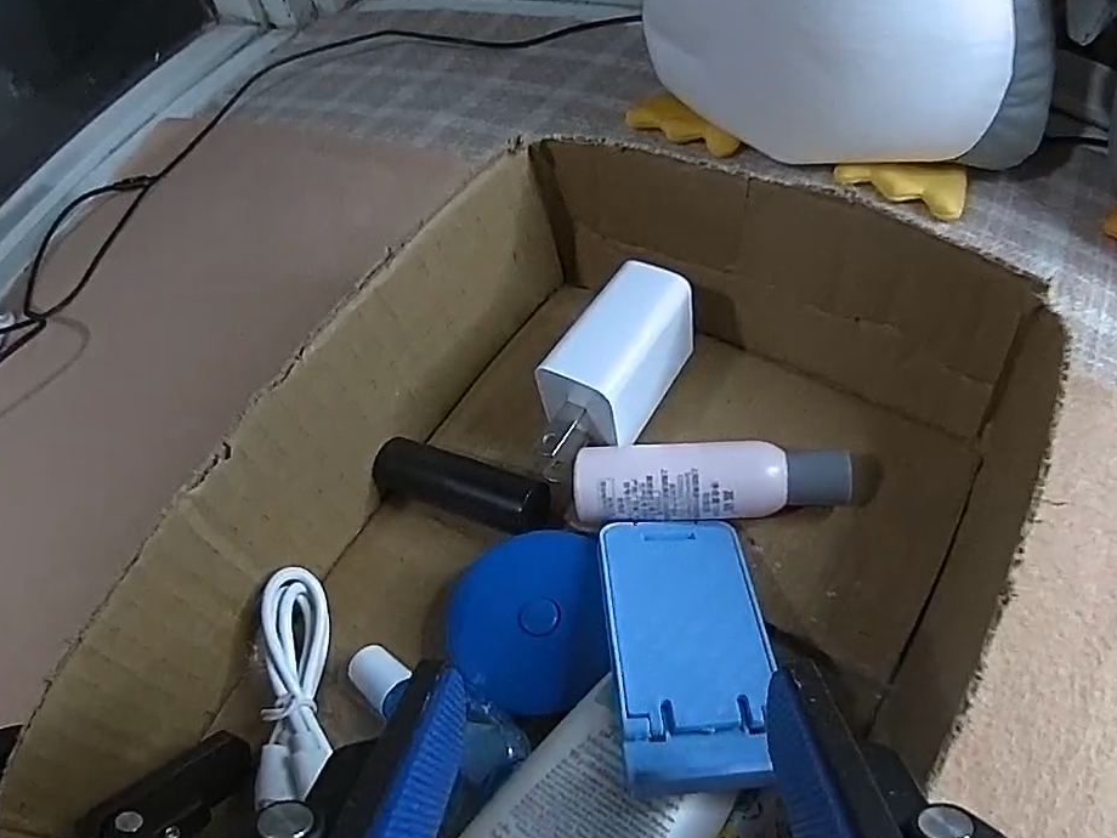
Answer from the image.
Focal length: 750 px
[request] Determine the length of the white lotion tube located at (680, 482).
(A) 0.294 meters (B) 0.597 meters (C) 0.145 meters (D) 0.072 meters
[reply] D
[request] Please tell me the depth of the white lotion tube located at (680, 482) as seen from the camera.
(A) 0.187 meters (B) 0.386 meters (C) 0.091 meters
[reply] A
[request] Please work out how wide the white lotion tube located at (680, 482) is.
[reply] 0.019 meters
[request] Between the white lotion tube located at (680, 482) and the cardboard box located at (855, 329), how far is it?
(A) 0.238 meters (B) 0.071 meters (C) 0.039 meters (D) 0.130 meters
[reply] B
